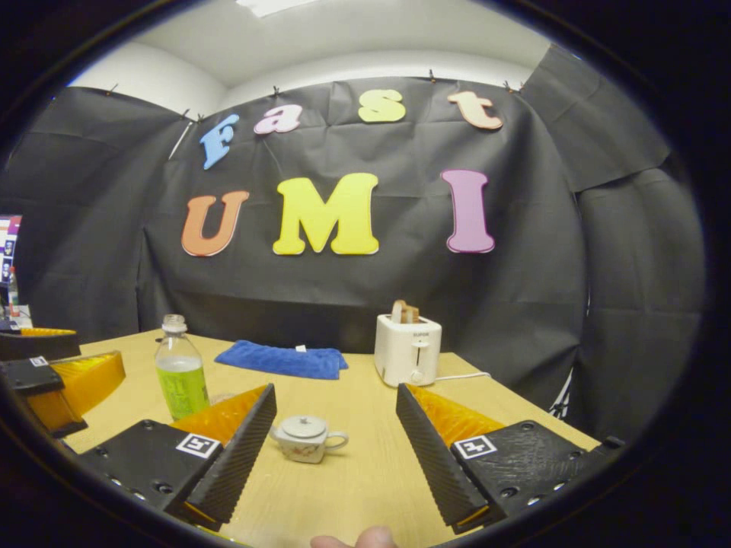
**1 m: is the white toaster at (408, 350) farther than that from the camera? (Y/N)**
N

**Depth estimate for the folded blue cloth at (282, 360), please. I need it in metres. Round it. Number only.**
0.62

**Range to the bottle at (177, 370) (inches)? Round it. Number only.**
8

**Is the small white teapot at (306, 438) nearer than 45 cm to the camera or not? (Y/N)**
Y

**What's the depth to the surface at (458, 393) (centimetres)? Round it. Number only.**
48

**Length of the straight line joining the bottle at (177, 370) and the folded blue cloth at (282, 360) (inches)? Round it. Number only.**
17

